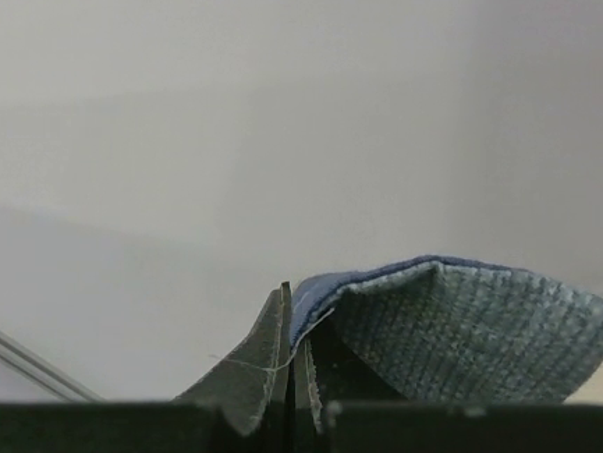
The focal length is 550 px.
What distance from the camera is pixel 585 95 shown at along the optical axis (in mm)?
588

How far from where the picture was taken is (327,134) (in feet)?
2.10

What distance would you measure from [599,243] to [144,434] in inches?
30.68

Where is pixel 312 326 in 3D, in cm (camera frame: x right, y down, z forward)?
(0.2, 2.1, 11.4)

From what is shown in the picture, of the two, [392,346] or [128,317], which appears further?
[128,317]

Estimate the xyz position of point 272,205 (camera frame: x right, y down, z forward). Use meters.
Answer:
(-0.038, -0.027, 0.709)

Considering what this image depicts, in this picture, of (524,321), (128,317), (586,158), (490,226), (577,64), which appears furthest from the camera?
(128,317)

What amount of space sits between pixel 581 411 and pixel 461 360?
110 mm

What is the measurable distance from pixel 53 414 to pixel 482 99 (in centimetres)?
62.5

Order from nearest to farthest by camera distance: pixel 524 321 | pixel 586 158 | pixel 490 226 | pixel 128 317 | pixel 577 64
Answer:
1. pixel 524 321
2. pixel 577 64
3. pixel 586 158
4. pixel 490 226
5. pixel 128 317

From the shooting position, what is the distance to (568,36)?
0.55 m

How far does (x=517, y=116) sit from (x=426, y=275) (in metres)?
0.54

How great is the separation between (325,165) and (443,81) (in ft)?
0.55

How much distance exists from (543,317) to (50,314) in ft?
2.91

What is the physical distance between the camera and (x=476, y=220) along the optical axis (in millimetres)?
698

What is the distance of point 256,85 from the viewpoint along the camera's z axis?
0.61 m

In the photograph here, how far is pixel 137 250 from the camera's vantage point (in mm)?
777

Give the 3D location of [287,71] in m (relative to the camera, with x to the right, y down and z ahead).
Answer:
(-0.015, -0.170, 0.598)

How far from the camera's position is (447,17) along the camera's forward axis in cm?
55.0

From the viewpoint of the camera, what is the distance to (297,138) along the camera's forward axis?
0.65m

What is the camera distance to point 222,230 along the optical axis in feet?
2.44

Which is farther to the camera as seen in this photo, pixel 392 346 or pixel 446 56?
pixel 446 56

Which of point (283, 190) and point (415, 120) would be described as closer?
point (415, 120)
